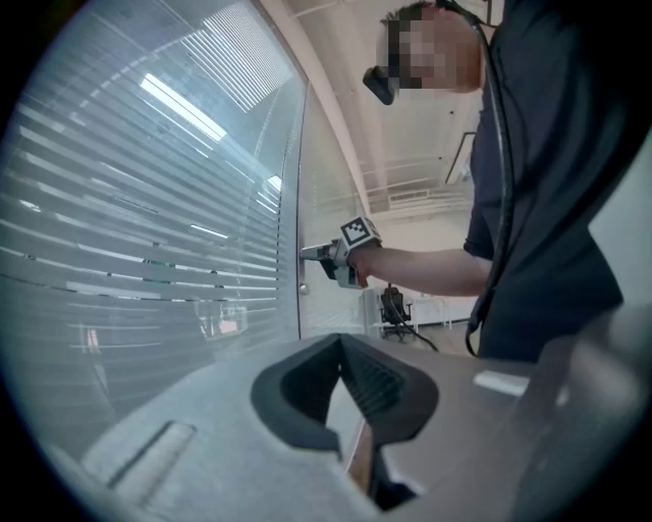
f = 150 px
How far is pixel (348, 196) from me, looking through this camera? Approx. 131 centimetres.
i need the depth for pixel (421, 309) Approx. 302 centimetres.
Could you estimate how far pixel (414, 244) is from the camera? Approx. 344 centimetres.
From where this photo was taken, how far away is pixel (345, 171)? Approx. 134 centimetres.
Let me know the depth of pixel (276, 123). Approx. 40 centimetres.
